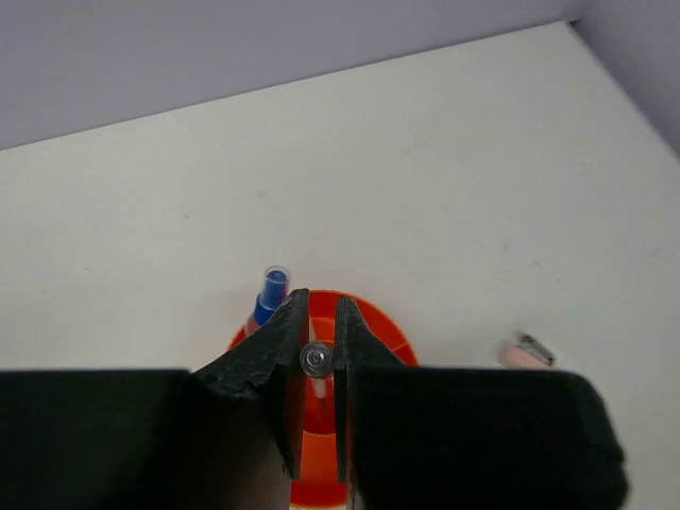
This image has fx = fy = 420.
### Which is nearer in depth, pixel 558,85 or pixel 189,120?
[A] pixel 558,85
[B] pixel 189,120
[B]

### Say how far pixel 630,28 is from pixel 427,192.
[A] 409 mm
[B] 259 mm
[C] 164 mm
[A]

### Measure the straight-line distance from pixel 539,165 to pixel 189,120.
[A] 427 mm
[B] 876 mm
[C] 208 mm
[A]

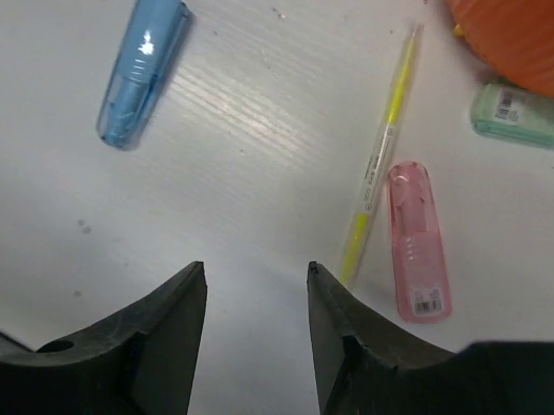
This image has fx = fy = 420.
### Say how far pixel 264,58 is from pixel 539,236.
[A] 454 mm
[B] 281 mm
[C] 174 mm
[C]

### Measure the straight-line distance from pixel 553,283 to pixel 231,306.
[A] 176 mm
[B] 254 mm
[A]

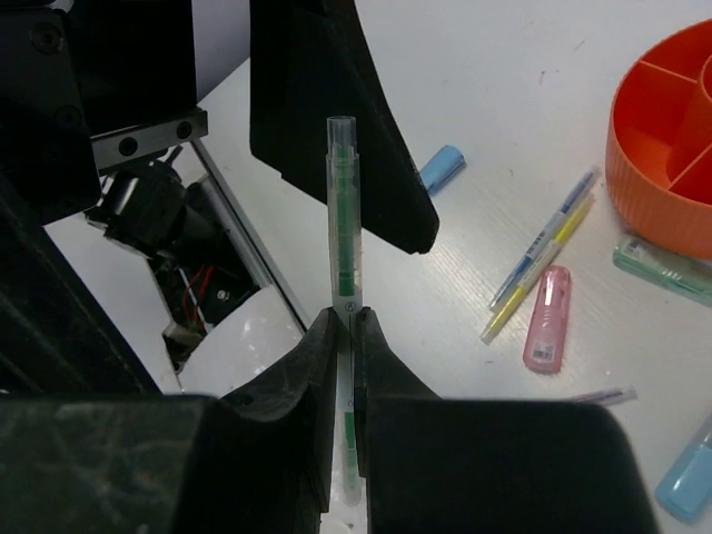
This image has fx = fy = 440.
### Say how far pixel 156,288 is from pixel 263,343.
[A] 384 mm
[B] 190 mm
[B]

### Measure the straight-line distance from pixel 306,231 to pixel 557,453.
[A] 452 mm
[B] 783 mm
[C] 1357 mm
[A]

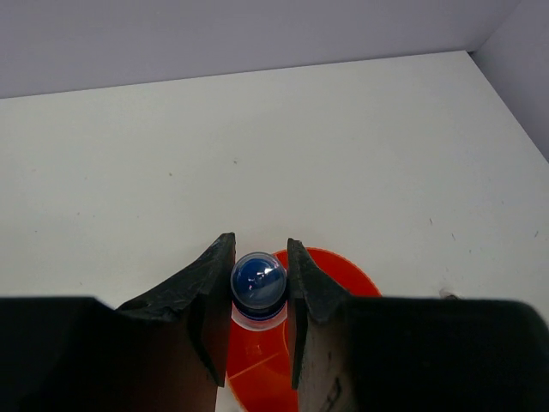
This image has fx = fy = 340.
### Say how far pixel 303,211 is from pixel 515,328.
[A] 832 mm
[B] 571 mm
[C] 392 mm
[C]

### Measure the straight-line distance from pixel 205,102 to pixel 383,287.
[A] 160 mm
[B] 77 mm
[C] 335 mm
[C]

